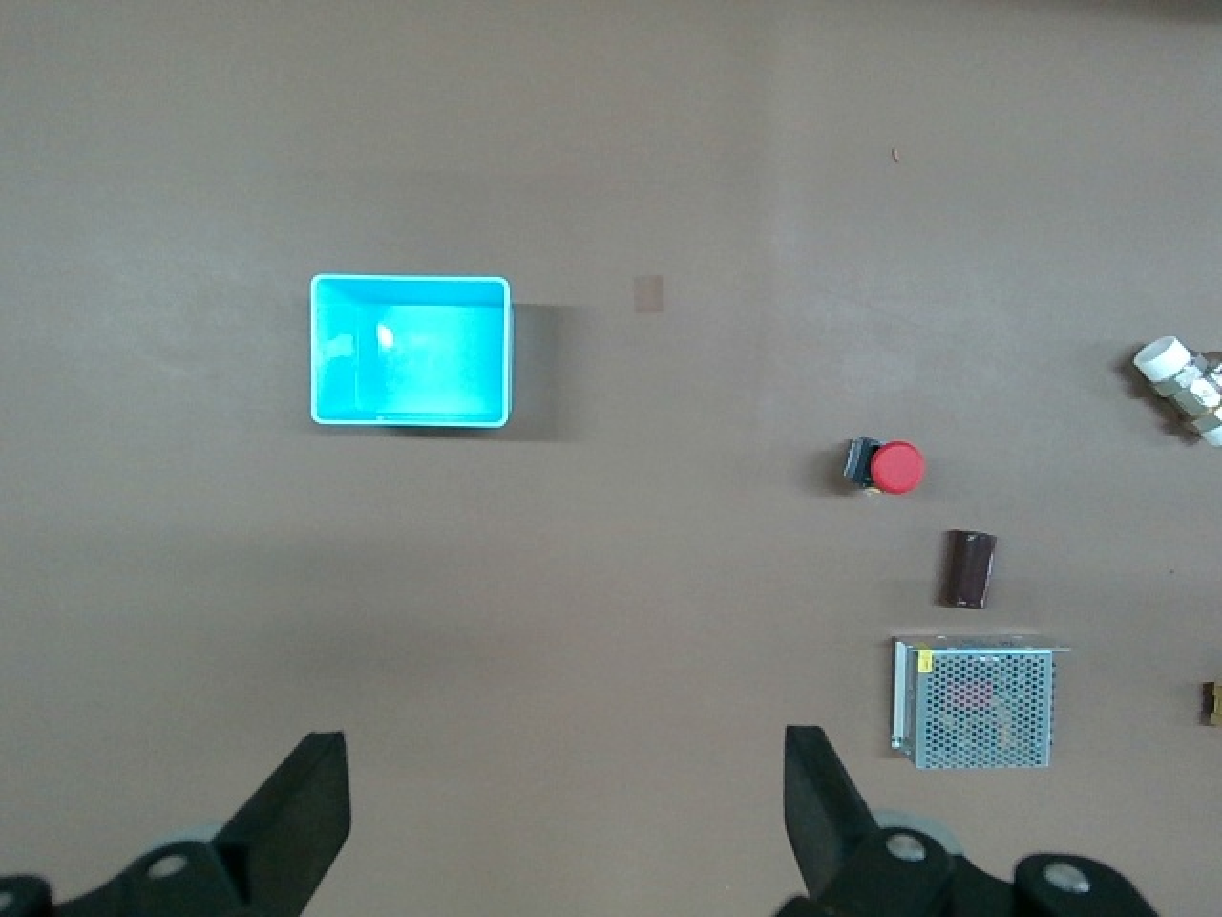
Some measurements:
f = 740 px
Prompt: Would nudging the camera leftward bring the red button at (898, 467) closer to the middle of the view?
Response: No.

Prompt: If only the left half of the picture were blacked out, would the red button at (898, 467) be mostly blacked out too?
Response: No.

